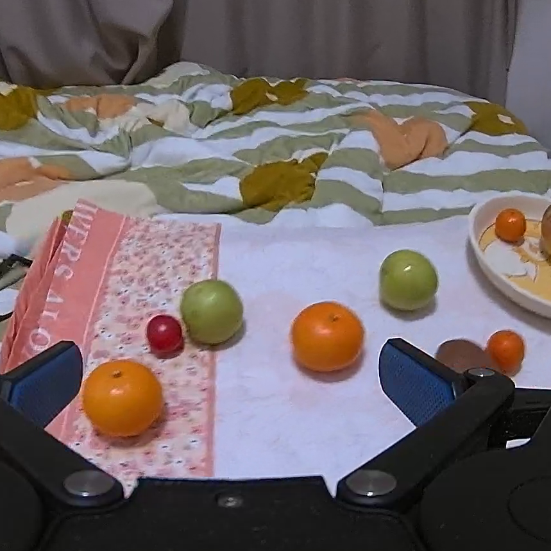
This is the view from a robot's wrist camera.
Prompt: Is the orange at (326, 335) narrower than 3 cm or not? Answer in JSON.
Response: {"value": false}

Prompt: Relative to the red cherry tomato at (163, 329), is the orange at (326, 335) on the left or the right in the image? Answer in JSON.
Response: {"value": "right"}

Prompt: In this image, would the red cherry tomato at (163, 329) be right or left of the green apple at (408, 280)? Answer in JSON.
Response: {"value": "left"}

